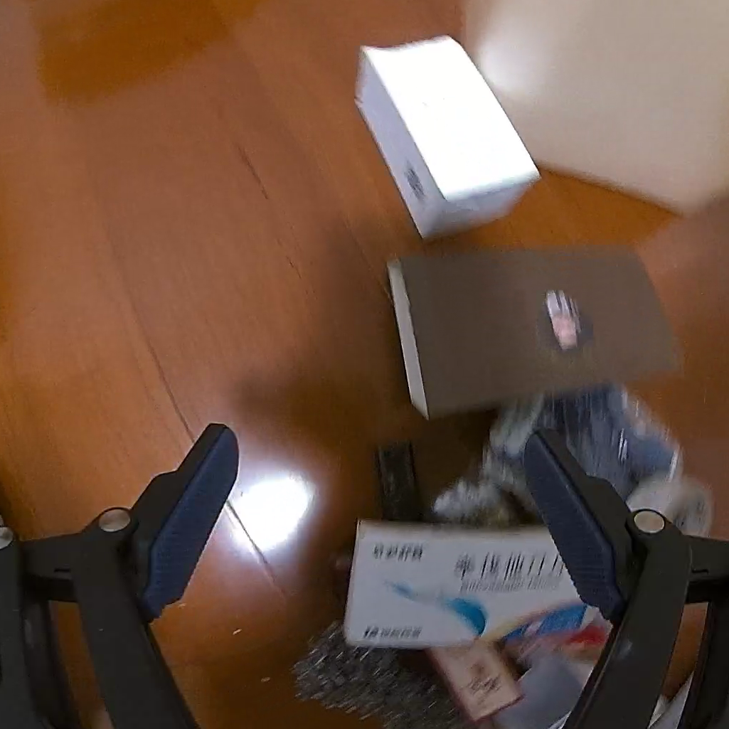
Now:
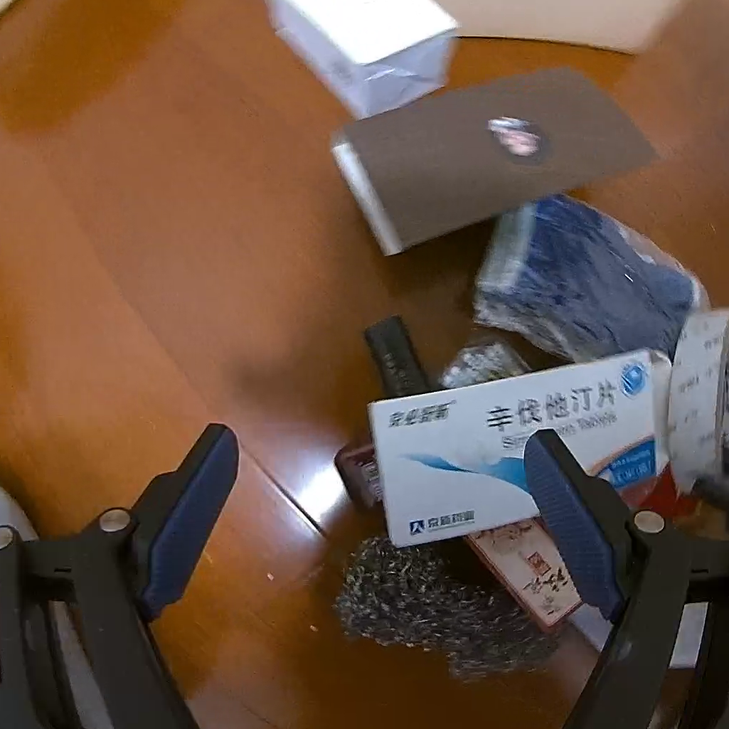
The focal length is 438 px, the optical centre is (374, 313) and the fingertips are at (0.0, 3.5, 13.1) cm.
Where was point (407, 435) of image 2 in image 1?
[383, 566]
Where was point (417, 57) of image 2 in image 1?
[495, 200]
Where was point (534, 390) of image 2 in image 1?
[501, 548]
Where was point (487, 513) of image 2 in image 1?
[433, 634]
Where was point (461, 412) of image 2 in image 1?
[434, 556]
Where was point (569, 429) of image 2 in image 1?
[518, 588]
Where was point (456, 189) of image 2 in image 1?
[493, 365]
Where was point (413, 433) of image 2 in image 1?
[389, 566]
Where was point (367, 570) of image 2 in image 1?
[332, 649]
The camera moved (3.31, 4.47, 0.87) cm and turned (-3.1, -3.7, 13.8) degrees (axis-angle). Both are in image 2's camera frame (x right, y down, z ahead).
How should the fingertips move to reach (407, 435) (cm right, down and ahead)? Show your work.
Same point in image 1: (383, 566)
Lens distortion: too large to triangulate
Estimated depth ≈ 13.6 cm
Right of the camera = (x - centre x) * depth / focal length = (407 - 374) * 13.6 / 438 = 1.0 cm
Down from the camera = (y - centre y) * depth / focal length = (435 - 313) * 13.6 / 438 = 3.8 cm
Offset = (right, down, depth) - fingertips = (1.0, 3.8, 13.6) - (0.0, 3.5, 13.1) = (1.0, 0.3, 0.5) cm
Would the fingertips close on that exact spot? yes
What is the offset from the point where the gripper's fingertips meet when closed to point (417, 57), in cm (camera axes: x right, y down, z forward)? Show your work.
Same point in image 1: (495, 200)
Lens distortion: too large to triangulate
Estimated depth ≈ 18.7 cm
Right of the camera ≈ 2.1 cm
Down from the camera ≈ -12.5 cm
Offset = (right, down, depth) - fingertips = (2.1, -12.5, 18.7) - (0.0, 3.5, 13.1) = (2.1, -16.0, 5.6) cm
Would the fingertips close on that exact spot? no
